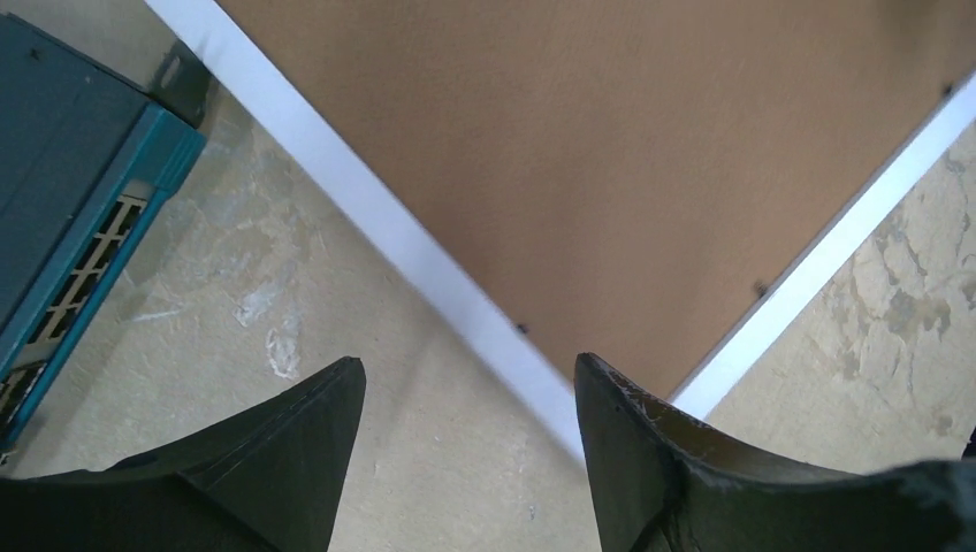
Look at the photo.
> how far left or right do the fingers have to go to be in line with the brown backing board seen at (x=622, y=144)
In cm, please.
The left/right gap between the gripper fingers and the brown backing board seen at (x=622, y=144) measures 6.4 cm right.
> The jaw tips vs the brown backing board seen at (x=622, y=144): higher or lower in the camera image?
The jaw tips are lower in the camera image.
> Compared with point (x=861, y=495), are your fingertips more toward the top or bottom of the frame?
The fingertips are nearer the top of the frame than point (x=861, y=495).
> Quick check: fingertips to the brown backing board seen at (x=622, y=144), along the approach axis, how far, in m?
The brown backing board seen at (x=622, y=144) lies ahead of the gripper tips, along the gripper axis, by 0.111 m.
